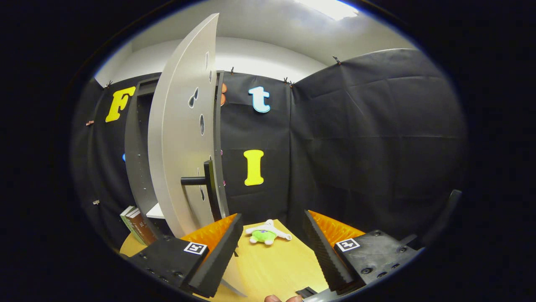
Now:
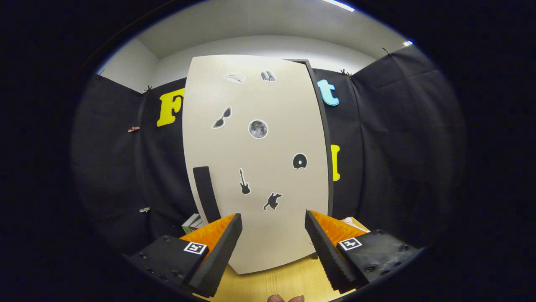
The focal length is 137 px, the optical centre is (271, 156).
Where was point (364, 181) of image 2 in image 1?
[290, 185]
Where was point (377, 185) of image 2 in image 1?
[303, 190]
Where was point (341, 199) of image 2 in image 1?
[267, 202]
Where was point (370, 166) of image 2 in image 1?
[296, 171]
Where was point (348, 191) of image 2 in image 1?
[275, 194]
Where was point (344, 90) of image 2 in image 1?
[280, 98]
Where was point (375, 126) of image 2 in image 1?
[303, 134]
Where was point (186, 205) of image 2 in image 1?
[124, 198]
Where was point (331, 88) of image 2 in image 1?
[266, 95]
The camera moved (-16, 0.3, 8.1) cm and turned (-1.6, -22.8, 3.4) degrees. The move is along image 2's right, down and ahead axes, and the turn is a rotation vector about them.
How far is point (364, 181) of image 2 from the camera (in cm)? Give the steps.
In image 1: (290, 185)
Lens distortion: too large to triangulate
Depth by eye ≈ 100.5 cm
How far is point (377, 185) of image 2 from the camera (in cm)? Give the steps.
In image 1: (303, 190)
Lens distortion: too large to triangulate
Depth by eye ≈ 86.7 cm
